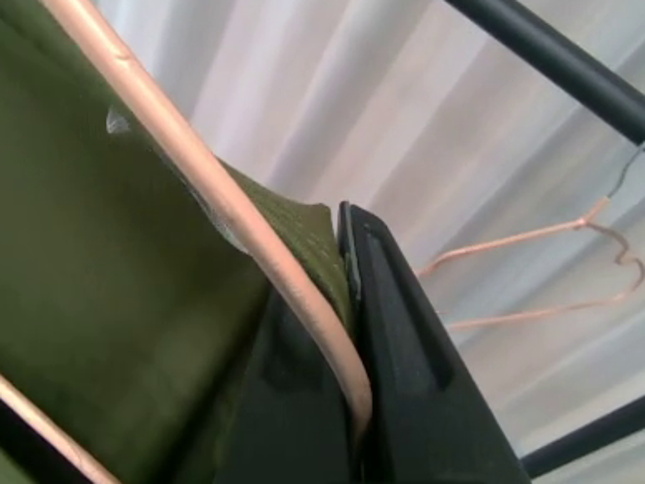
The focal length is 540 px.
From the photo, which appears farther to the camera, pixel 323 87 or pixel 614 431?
pixel 323 87

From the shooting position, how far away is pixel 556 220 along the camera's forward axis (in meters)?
1.080

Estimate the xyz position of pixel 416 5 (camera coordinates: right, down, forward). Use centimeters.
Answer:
(18.0, -45.7, 104.3)

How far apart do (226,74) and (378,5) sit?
447mm

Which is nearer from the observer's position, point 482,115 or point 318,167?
point 482,115

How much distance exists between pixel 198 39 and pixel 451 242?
0.783 meters

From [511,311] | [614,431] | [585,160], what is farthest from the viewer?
[511,311]

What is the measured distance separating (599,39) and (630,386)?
0.740 m

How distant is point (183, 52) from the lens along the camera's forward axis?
1333 millimetres

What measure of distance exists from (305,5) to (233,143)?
422 mm

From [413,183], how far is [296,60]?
0.386m

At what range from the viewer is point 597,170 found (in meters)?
1.009

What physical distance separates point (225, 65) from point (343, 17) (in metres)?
0.360

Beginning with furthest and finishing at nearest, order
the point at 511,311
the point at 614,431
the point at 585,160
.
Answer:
the point at 511,311 → the point at 585,160 → the point at 614,431

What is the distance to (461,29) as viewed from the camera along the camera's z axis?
101.7cm

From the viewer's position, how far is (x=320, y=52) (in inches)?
46.63

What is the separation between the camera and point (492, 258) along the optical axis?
1.180 metres

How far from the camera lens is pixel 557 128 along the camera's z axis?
1.002 m

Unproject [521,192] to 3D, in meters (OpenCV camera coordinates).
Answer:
(0.394, -0.100, 1.096)

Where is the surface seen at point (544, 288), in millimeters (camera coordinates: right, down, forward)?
(467, 98, 1165)

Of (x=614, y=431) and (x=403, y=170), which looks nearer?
(x=614, y=431)

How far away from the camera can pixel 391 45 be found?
1.106 meters

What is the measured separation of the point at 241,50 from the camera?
4.218 feet
